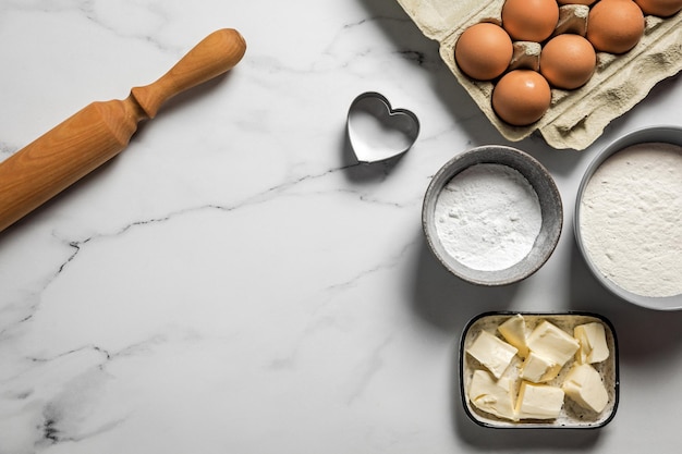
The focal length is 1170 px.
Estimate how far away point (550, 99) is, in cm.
89.0
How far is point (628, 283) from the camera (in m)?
0.892
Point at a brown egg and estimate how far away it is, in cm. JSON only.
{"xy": [521, 97], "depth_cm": 87.0}
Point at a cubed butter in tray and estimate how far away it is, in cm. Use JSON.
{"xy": [539, 370], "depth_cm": 89.8}
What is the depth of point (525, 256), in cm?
89.5
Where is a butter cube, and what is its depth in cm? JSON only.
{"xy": [492, 353], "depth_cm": 89.7}
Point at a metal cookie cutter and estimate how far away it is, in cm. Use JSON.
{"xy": [379, 129], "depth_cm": 92.9}
